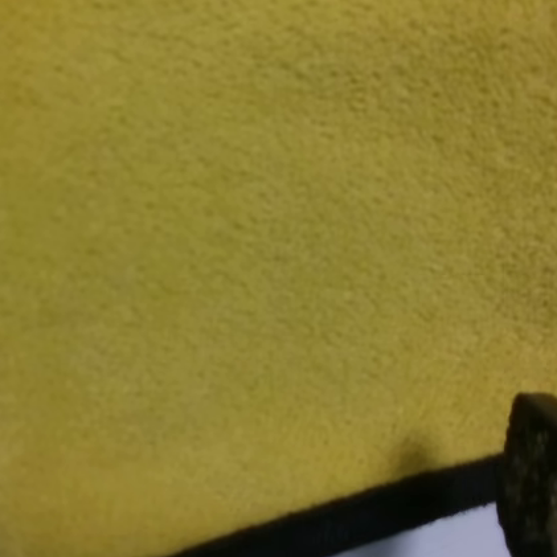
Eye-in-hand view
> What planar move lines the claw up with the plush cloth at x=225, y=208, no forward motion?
Approximately 7mm right and 32mm up.
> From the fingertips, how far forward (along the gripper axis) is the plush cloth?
Roughly 20mm ahead of the tips.
